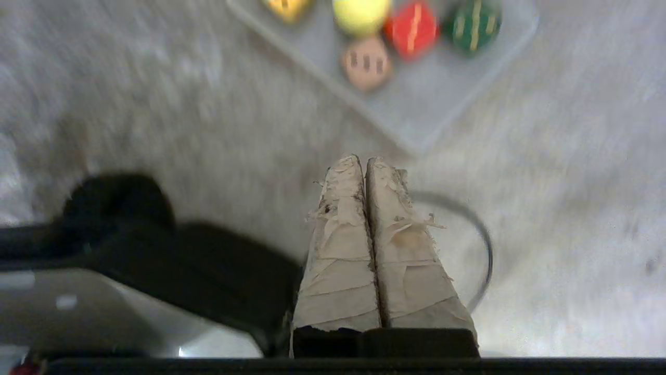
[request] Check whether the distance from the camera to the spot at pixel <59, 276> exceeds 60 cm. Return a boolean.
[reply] false
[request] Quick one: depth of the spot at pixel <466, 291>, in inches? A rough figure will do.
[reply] 22 in
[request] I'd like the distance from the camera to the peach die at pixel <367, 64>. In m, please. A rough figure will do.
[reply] 0.36 m
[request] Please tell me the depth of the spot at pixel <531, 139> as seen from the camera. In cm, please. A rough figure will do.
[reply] 44 cm
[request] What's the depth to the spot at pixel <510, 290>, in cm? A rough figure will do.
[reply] 55 cm
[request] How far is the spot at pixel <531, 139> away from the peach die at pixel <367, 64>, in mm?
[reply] 250 mm
